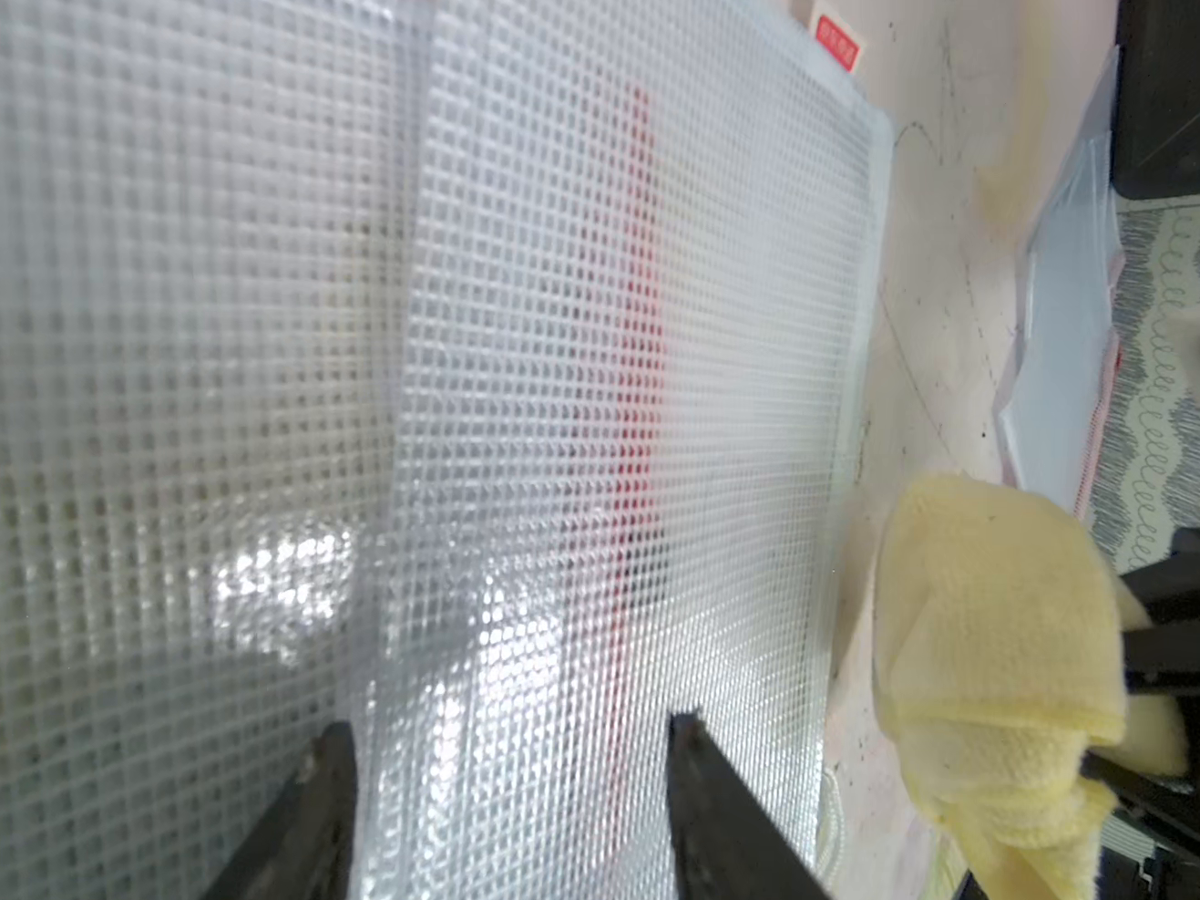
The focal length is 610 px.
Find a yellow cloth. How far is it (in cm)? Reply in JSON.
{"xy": [996, 613], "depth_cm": 14.7}
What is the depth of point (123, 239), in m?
0.071
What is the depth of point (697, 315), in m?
0.141
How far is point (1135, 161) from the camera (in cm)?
45.6
